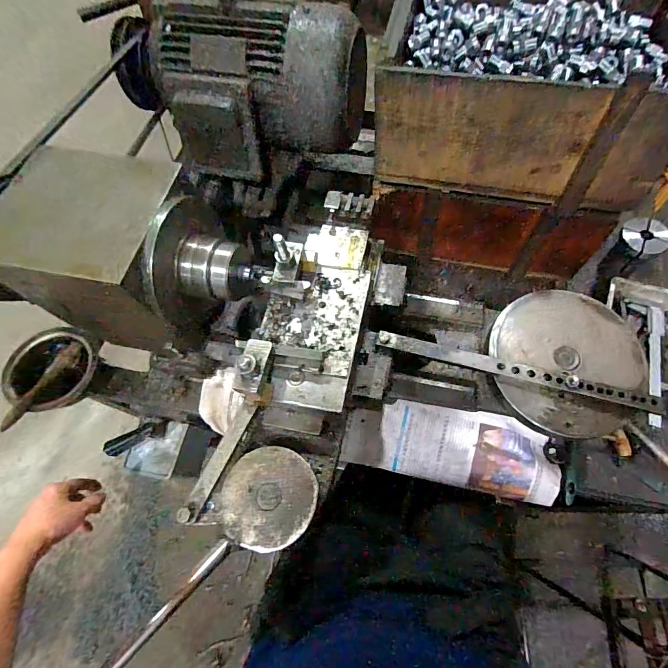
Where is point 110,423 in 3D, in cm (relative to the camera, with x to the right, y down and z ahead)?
(-81.2, 33.2, 146.7)

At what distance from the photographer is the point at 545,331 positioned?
1.531ft

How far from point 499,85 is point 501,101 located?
1.7cm

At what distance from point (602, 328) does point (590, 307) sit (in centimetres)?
3.2

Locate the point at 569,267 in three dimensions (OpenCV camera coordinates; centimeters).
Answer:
(38.8, -10.9, 60.5)

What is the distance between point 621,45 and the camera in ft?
1.37

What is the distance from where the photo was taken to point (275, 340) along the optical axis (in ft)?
1.44

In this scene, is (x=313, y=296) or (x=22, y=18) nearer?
(x=313, y=296)

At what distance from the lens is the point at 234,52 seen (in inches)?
21.88

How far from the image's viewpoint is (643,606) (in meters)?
0.50

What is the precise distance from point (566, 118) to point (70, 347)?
759mm

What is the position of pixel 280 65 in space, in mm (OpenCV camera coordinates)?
(-71, -371, 553)

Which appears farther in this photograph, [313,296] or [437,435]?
[437,435]

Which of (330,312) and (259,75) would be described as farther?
(259,75)

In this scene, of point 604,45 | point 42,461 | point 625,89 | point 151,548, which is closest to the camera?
point 625,89

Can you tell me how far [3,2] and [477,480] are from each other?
48.50 inches

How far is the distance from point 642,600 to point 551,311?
0.44 metres

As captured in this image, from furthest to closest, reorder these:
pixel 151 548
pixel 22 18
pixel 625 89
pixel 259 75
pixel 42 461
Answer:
pixel 42 461
pixel 151 548
pixel 22 18
pixel 259 75
pixel 625 89

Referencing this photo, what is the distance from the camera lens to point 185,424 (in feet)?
2.18

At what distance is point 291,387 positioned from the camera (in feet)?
1.36

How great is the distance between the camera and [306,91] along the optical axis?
565 mm

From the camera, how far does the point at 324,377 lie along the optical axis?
411 mm

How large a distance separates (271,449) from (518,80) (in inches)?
18.66
